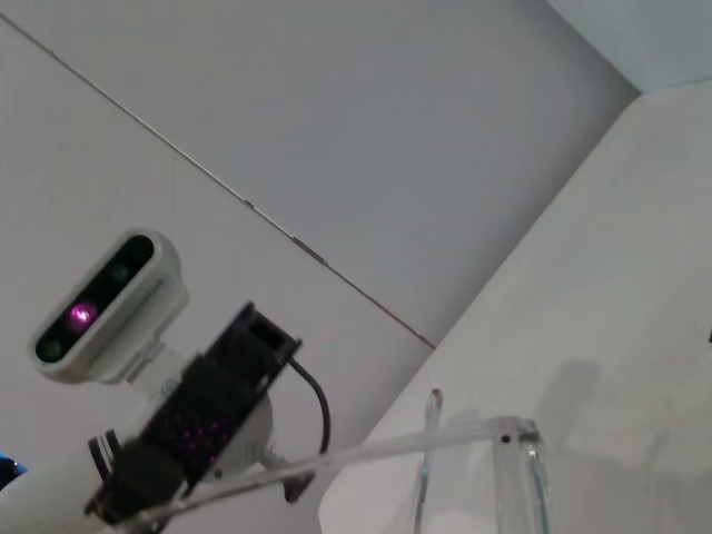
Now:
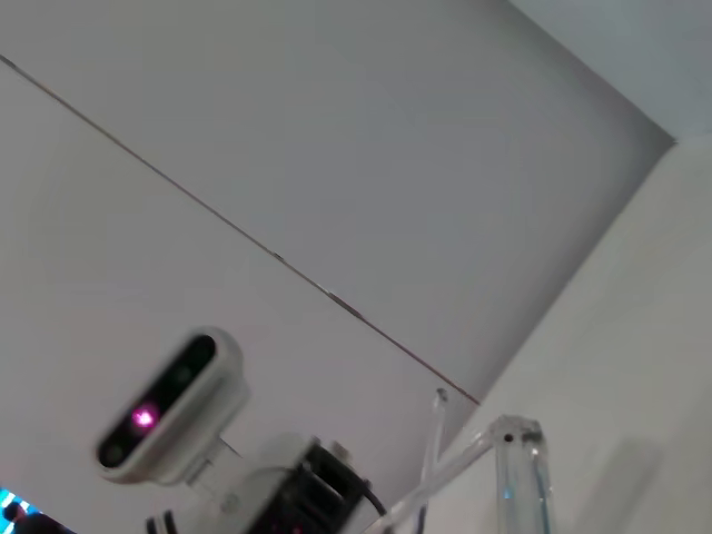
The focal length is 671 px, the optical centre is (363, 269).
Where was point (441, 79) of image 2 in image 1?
[410, 21]
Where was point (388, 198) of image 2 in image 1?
[354, 143]
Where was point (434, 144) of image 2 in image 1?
[402, 88]
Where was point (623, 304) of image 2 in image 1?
[581, 253]
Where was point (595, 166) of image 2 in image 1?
[561, 116]
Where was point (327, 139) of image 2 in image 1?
[293, 79]
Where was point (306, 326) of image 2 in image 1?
[268, 270]
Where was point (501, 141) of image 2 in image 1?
[469, 88]
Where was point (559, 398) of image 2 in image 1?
[515, 344]
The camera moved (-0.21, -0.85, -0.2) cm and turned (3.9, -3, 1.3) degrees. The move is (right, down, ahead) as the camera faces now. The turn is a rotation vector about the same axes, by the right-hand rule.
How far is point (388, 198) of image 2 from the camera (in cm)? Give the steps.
Same point in image 1: (354, 143)
Lens distortion: small
With the camera's turn undone = (354, 143) rotated by (-3.9, 3, -1.3) degrees = (387, 190)
Parallax in y = 190 − 198 = -8 px, too small to triangulate
Depth ≈ 73.0 cm
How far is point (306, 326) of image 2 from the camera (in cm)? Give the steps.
Same point in image 1: (268, 270)
Lens distortion: small
With the camera's turn undone = (268, 270) rotated by (-3.9, 3, -1.3) degrees = (304, 317)
Parallax in y = 317 − 326 = -9 px, too small to triangulate
Depth ≈ 73.7 cm
